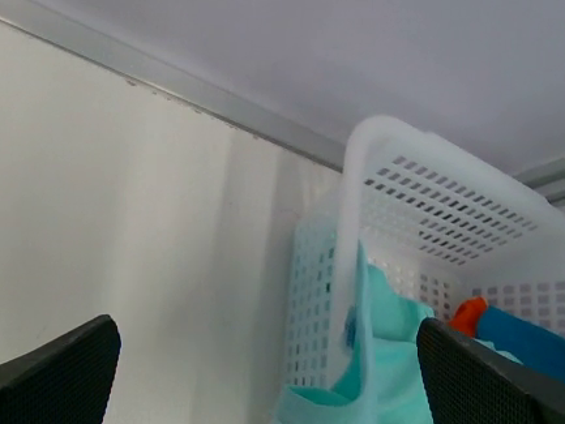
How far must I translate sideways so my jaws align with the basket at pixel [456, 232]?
15.0 cm to the right
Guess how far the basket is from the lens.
41.3 cm
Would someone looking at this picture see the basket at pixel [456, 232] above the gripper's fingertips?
yes
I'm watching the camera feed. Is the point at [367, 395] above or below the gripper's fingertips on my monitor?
below
